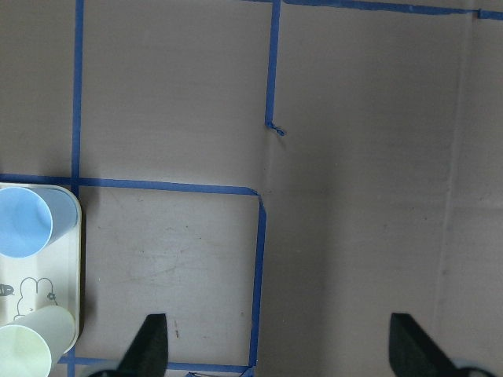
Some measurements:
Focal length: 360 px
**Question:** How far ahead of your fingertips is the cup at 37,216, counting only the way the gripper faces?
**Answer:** Something like 30.2 centimeters.

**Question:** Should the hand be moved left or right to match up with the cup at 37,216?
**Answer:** Hmm, left.

